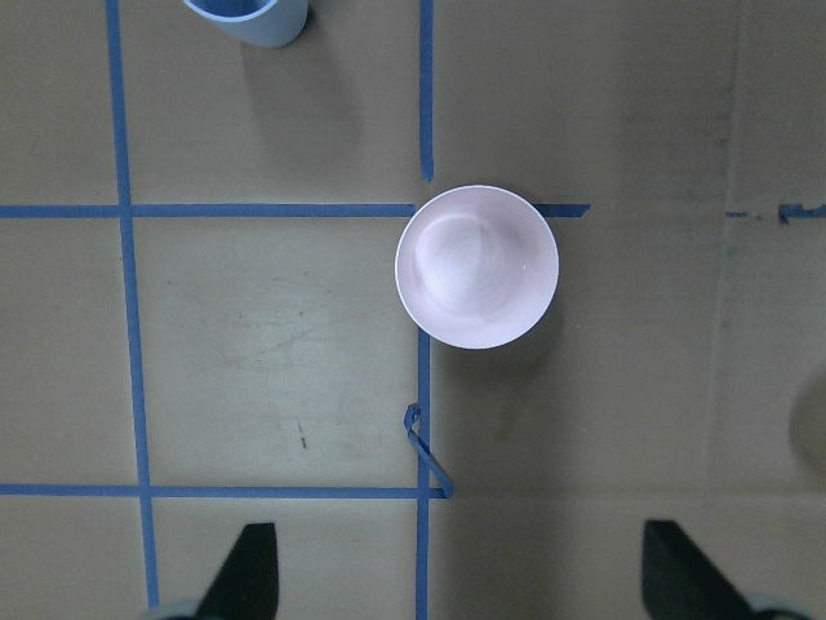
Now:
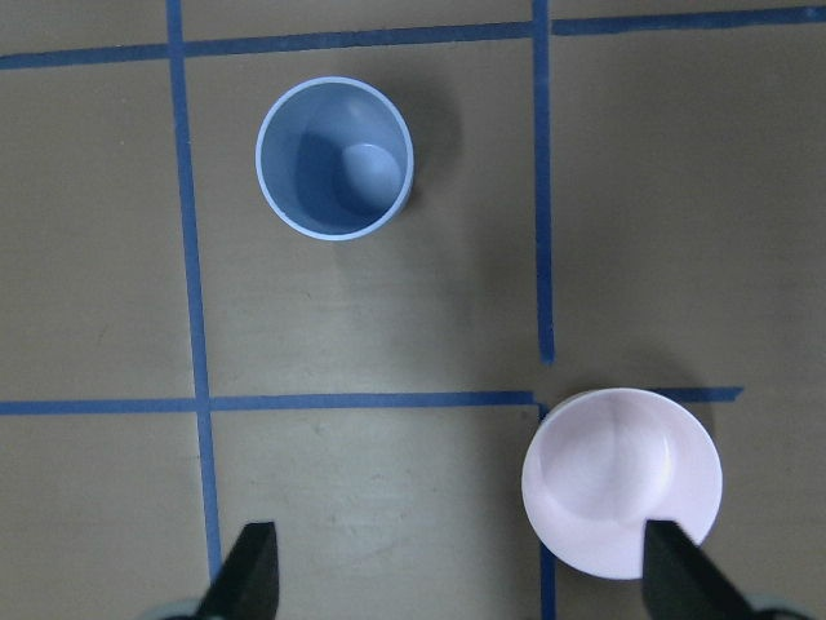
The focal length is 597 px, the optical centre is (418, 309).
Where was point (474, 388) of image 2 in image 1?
[364, 200]
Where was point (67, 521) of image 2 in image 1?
out of view
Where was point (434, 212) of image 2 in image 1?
[332, 42]
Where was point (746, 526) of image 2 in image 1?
[588, 325]
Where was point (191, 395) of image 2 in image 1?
[115, 203]
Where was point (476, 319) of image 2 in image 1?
[367, 139]
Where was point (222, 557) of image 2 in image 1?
[141, 349]
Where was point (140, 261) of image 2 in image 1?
[69, 77]
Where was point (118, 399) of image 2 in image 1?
[48, 205]
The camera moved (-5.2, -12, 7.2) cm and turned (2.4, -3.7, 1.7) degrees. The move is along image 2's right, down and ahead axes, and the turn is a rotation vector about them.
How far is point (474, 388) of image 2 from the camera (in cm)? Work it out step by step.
Match in image 1: (364, 200)
Lens distortion: small
With the camera's turn undone = (364, 200) rotated by (-2.4, 3.7, -1.7) degrees = (400, 227)
Shift in y = 227 - 388 = -161 px
Pixels from centre = 227 - 309 = -82 px
Depth = (focal length · move down - pixels from centre · move ahead) / shift = (597 · (-12) - (-82) · 7.2) / (-161) = (-7164 - (-590.4)) / (-161) = -6573.6 / (-161) = 40.8 cm
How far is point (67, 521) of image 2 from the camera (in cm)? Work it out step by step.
Match in image 1: out of view, so can't triangulate
Estimated depth ≈ 44.3 cm
